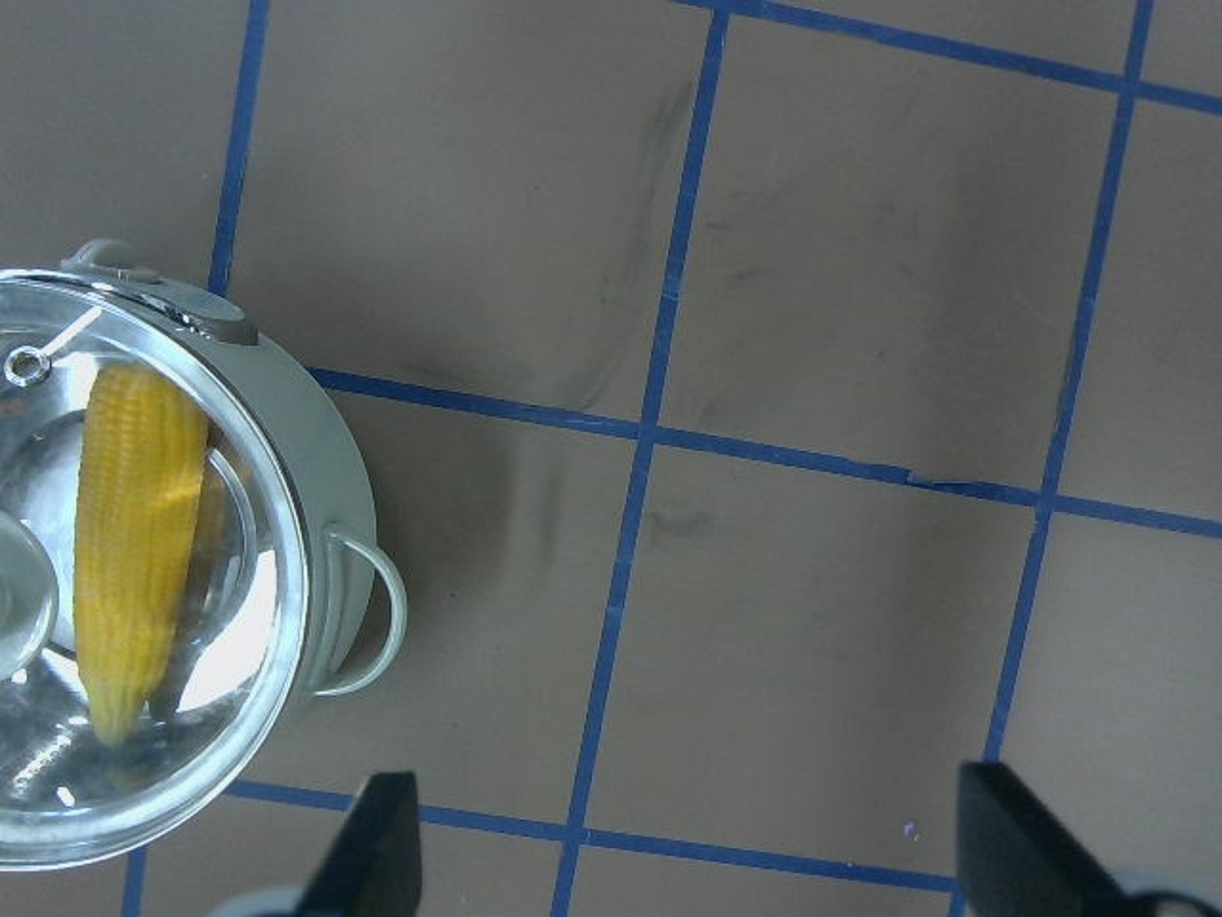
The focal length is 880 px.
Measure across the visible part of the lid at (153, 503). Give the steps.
Real size ≈ 21.4 cm
Opposite edges: (153, 310), (153, 835)
Apparent size = 835 - 310 = 525 px
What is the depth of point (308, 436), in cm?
39.0
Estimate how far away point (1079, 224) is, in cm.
50.1
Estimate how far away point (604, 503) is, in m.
0.50
